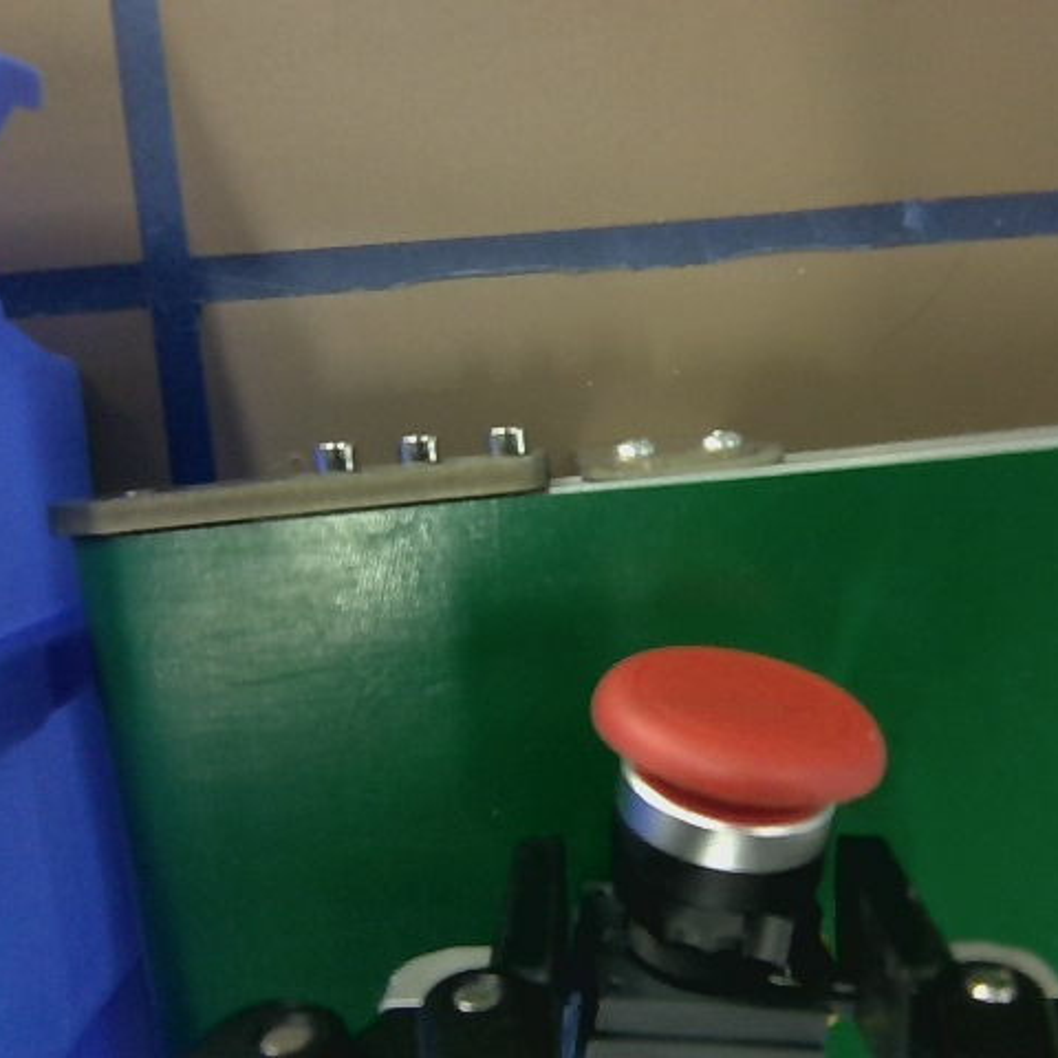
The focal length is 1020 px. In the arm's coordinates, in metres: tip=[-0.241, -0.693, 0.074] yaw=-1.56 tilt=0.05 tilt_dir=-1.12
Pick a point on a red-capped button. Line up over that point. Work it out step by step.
Red-capped button: pixel (741, 737)
Where the gripper would land: (697, 899)
Offset right in the picture ≈ 0.004 m
Offset up in the picture ≈ 0.032 m
Picture right, in the arm's axes = (cos(yaw), sin(yaw)) = (cos(-1.56), sin(-1.56)) = (0.011, -1.000)
Picture up, in the arm's axes = (-sin(yaw), cos(yaw)) = (1.000, 0.011)
Move = offset right * picture right + offset up * picture up = 0.004 * (0.011, -1.000) + 0.032 * (1.000, 0.011) = (0.032, -0.004) m
Goal = tip + move = (-0.241, -0.693) + (0.032, -0.004) = (-0.209, -0.697) m
Length of the move = sqrt(0.032^2 + (-0.004)^2) = 0.032 m
Lined up to begin with (within 0.02 m)? 0.032 >= 0.02, so no
